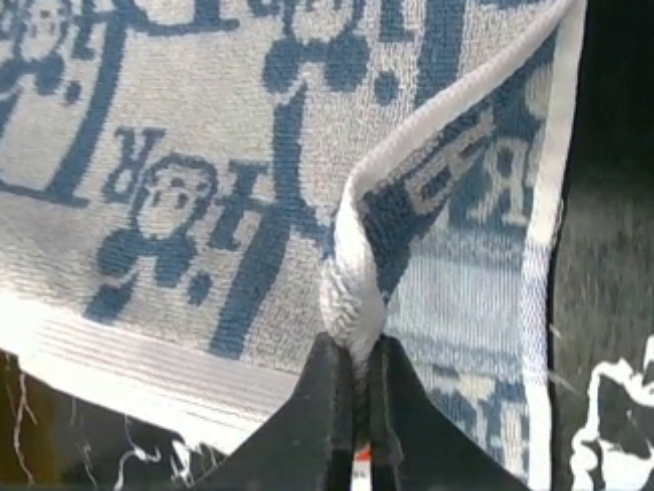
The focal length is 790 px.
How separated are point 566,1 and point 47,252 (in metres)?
0.143

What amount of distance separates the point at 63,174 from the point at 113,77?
0.033 m

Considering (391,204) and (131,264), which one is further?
(131,264)

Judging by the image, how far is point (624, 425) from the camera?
8.16 inches

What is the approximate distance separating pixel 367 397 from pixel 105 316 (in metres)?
0.093

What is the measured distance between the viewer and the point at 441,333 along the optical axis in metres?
0.231

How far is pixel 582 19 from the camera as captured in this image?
0.181m

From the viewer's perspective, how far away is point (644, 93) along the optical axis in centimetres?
17.8

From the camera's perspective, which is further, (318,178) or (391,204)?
(318,178)

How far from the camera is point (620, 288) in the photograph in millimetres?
196

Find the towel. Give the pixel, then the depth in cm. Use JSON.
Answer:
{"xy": [184, 23], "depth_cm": 22.9}

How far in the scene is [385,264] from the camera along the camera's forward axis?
15.4 cm

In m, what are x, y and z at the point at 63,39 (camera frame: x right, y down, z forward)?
(-0.083, -0.065, 0.253)

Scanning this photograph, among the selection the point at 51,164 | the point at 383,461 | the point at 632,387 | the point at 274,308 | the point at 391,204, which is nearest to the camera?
the point at 383,461

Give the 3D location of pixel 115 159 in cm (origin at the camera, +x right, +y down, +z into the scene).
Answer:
(-5.9, -2.4, 22.3)

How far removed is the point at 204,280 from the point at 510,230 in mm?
81

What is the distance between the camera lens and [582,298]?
20.3 cm

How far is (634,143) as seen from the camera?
183 millimetres
